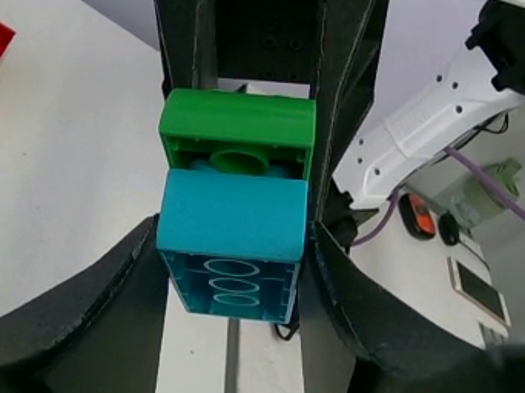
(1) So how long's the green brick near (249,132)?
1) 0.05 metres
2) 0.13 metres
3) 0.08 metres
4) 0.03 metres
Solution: 4
